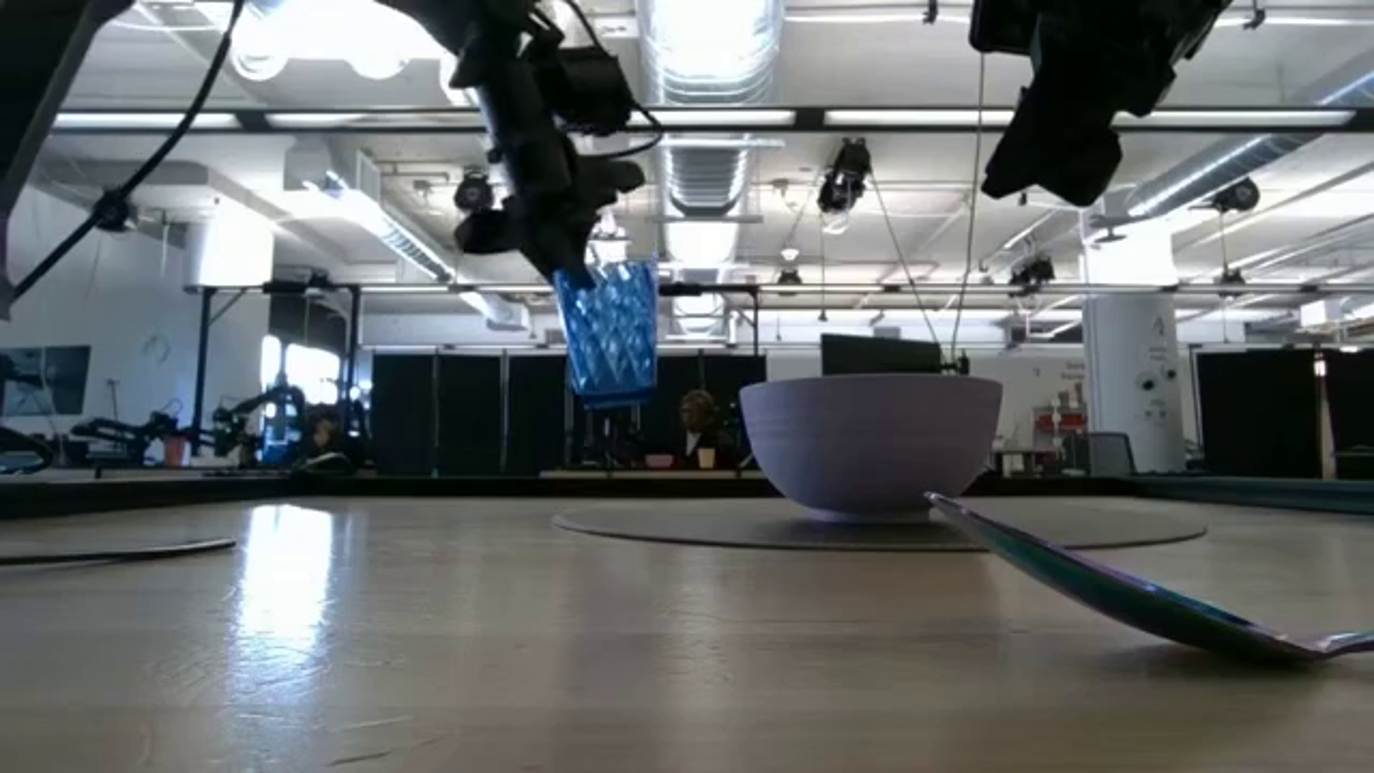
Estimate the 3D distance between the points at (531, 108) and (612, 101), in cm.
8.6
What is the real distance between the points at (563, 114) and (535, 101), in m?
0.052
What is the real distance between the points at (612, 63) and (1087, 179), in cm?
41.0
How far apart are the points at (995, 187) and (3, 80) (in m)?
0.564
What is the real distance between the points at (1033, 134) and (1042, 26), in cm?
5.3
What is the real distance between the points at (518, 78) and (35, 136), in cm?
31.7
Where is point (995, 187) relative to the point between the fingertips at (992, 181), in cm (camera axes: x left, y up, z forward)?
-0.3, -0.2, 0.5
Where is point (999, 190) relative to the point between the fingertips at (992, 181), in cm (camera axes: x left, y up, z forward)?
-0.5, -0.3, 0.4
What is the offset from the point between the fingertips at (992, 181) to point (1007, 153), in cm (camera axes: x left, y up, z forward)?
-0.3, 1.1, -1.1
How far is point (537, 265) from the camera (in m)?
0.611
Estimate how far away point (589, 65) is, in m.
0.622
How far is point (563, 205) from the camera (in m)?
0.592
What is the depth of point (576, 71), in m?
0.611
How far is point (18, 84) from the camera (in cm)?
41.0
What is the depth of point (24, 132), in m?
0.412
